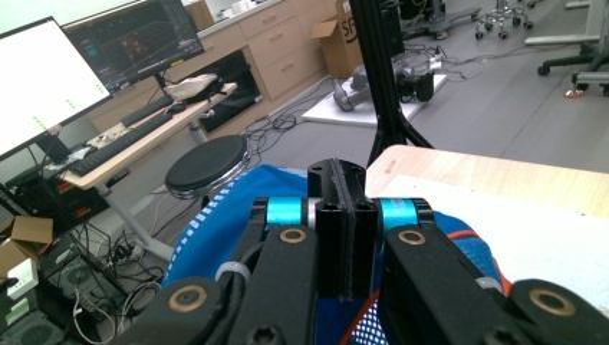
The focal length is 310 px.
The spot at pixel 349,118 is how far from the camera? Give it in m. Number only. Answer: 2.20
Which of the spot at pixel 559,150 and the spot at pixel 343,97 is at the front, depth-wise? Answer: spot at pixel 559,150
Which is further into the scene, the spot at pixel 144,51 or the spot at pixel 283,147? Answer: spot at pixel 283,147
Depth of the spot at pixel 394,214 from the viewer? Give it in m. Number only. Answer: 0.09
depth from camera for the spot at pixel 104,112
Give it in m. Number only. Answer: 2.06
